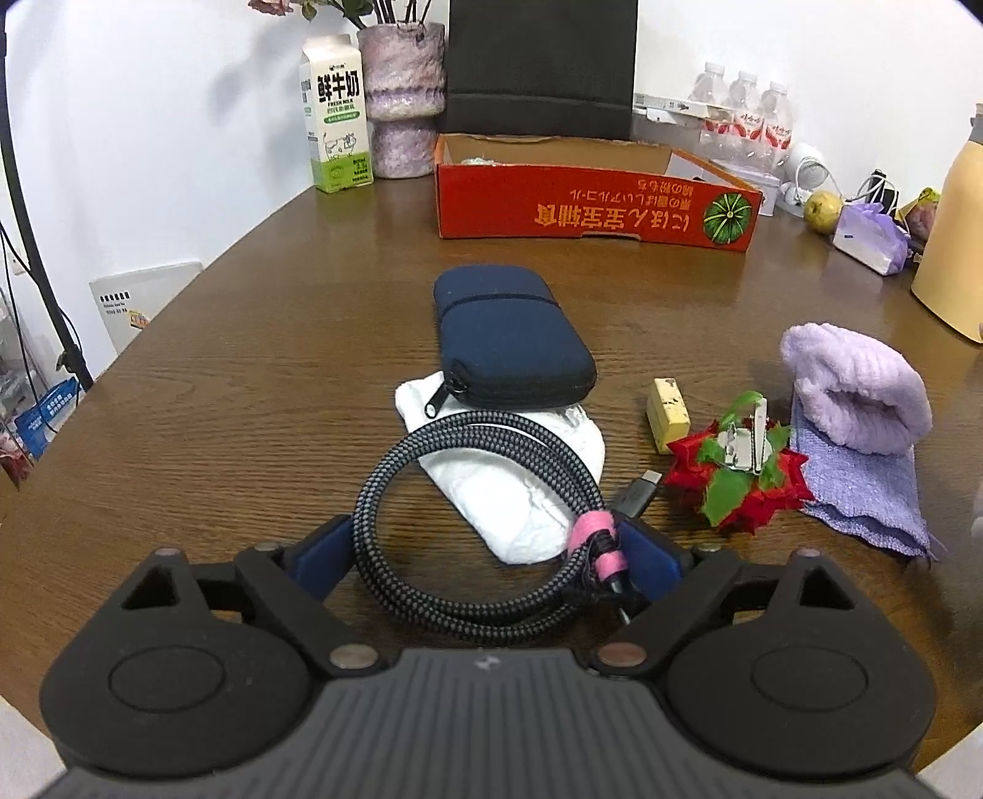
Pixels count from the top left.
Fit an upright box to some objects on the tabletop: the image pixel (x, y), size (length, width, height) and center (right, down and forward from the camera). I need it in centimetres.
- red flower hair clip: [733, 493]; [5.4, 4.7, 3.9]; [9.9, 3.4, 16.5] cm

